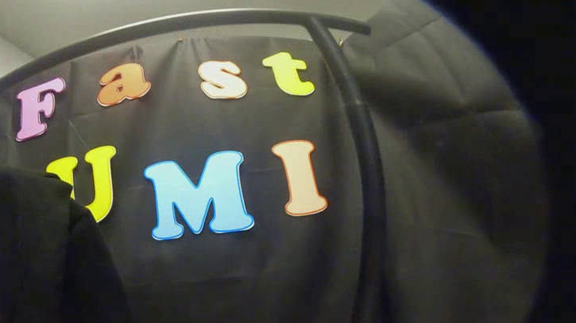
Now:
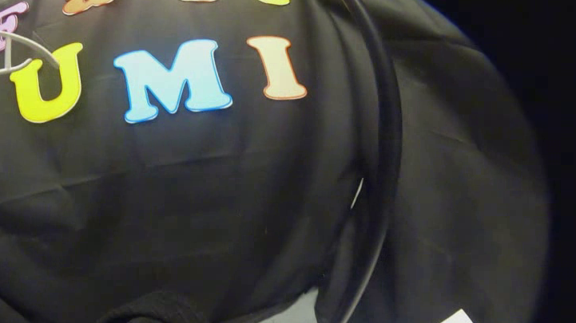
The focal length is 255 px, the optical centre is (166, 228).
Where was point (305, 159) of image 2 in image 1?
[322, 271]
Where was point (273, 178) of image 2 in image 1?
[290, 292]
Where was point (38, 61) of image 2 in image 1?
[73, 159]
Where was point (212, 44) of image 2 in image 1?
[238, 156]
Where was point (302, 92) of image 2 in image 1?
[322, 204]
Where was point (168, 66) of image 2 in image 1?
[195, 182]
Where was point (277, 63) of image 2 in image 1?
[300, 173]
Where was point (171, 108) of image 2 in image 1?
[196, 228]
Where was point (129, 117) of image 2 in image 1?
[157, 234]
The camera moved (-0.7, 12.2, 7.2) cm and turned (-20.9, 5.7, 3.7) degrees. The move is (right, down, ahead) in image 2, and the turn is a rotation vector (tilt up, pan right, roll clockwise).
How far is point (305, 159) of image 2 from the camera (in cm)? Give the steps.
In image 1: (322, 271)
Lens distortion: too large to triangulate
Estimated depth: about 80.2 cm
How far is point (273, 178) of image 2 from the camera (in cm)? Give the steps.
In image 1: (290, 292)
Lens distortion: too large to triangulate
Estimated depth: about 83.1 cm
